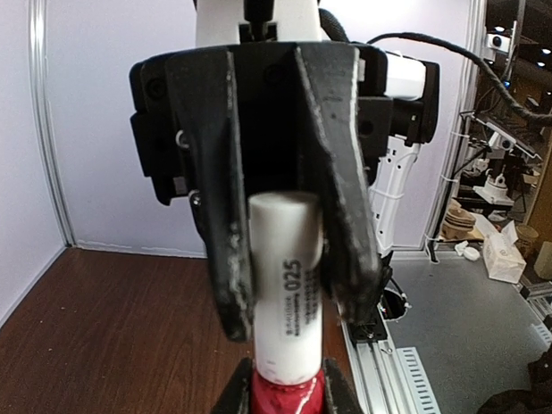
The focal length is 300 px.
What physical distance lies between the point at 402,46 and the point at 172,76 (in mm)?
643

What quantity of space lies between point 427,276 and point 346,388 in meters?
0.697

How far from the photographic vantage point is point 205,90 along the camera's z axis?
6.8 centimetres

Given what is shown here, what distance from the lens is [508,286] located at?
603 mm

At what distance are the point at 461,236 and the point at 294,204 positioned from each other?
3.003 ft

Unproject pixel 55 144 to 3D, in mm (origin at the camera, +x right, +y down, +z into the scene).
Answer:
(-580, -170, 638)

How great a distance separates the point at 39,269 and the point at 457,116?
1.096 metres

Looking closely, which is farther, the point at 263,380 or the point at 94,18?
the point at 94,18

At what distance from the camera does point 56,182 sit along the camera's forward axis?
666 millimetres

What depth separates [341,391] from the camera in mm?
66

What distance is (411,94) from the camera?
34.6cm

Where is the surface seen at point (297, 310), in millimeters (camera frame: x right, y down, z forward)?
(4, 21, 59)

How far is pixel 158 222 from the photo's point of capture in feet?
2.372

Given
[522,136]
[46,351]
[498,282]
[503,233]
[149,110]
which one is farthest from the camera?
[503,233]

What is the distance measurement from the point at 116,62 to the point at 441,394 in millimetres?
913

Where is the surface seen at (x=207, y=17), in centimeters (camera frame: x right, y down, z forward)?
(-2.6, -7.1, 9.6)

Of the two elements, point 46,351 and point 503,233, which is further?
point 503,233

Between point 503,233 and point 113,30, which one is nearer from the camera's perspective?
point 113,30

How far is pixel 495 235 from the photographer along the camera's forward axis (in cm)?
68.2

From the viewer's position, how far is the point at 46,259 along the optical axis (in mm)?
634

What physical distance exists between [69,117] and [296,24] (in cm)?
75.2

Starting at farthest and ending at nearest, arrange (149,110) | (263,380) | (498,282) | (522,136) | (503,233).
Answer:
(503,233) → (498,282) → (522,136) → (149,110) → (263,380)

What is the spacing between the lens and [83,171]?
2.192 feet
